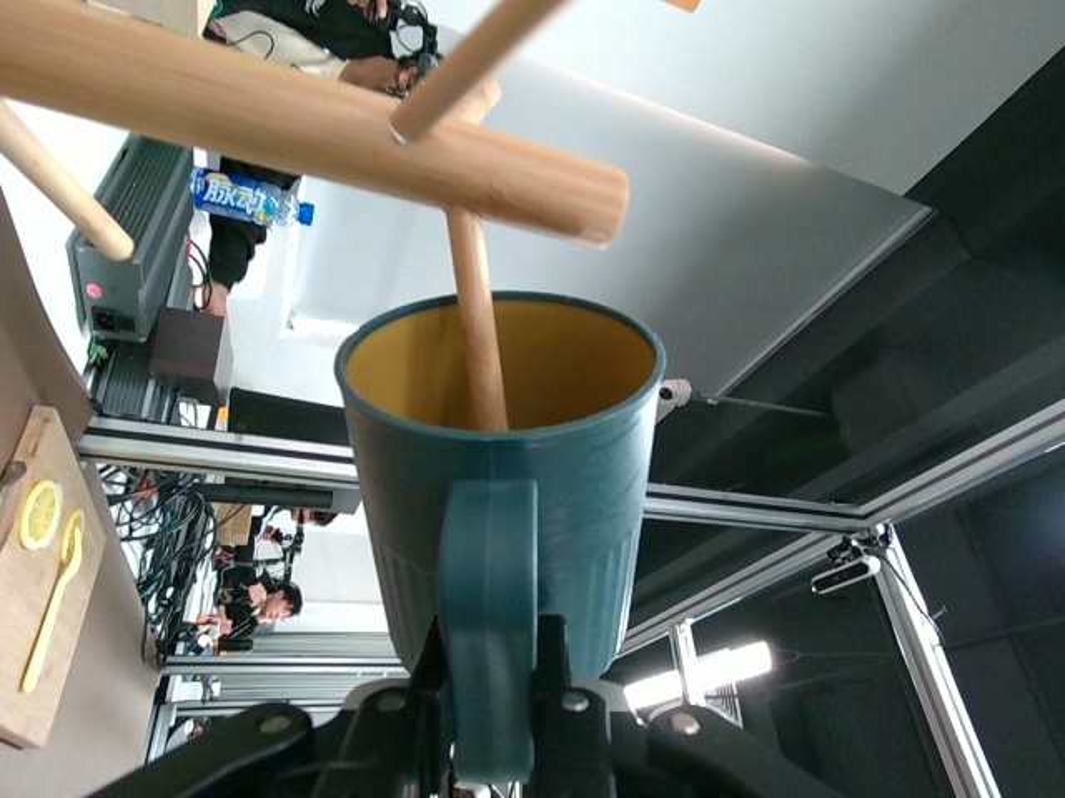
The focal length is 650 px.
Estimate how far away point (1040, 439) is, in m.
0.914
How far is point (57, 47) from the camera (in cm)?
13.7
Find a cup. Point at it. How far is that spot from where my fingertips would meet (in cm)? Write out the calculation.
Where the fingertips would meet: pixel (497, 649), depth: about 16.4 cm
Cup: pixel (508, 527), depth: about 12.0 cm
Forward = object depth - fingertip depth = 12.0 - 16.4 = -4.4 cm
Right of the fingertips: about 0.5 cm
Down from the fingertips: about -4.0 cm
Total distance = sqrt(forward^2 + right^2 + down^2) = sqrt((-4.4)^2 + 0.5^2 + (-4.0)^2) = 6.0 cm
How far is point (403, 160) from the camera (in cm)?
15.8
